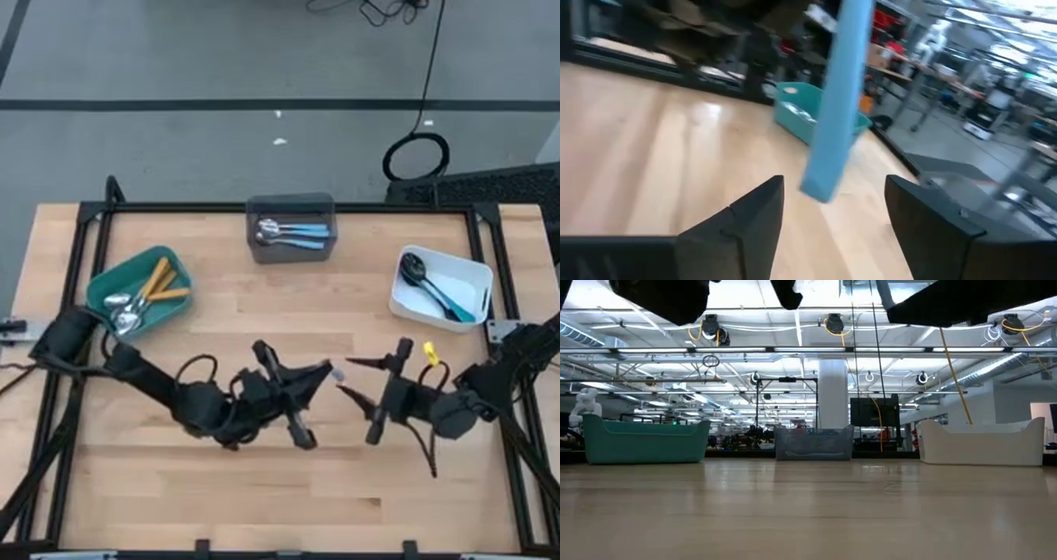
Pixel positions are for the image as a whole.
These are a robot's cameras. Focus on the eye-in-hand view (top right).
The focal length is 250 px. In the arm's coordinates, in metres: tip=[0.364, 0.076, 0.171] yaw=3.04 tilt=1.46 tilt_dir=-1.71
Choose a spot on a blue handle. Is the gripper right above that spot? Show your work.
Blue handle: pixel (841, 92)
Spot straight below the gripper: (834, 183)
Error right in the image ~ -0.011 m, ignoring height (the point only appears right of the landing spot because of the viewpoint)
Error up in the image ~ 0.007 m
Image right, in the arm's axes = (cos(yaw), sin(yaw)) = (cos(3.04), sin(3.04)) = (-0.995, 0.101)
Image up, in the arm's axes = (-sin(yaw), cos(yaw)) = (-0.101, -0.995)
Move = error right * image right + error up * image up = -0.011 * (-0.995, 0.101) + 0.007 * (-0.101, -0.995) = (0.010, -0.008) m
Target = tip + move = (0.364, 0.076) + (0.010, -0.008) = (0.374, 0.068) m
Distance to move = sqrt(0.010**2 + (-0.008)**2) = 0.013 m
Lined up (within 0.02 m)? 0.013 < 0.02, so yes
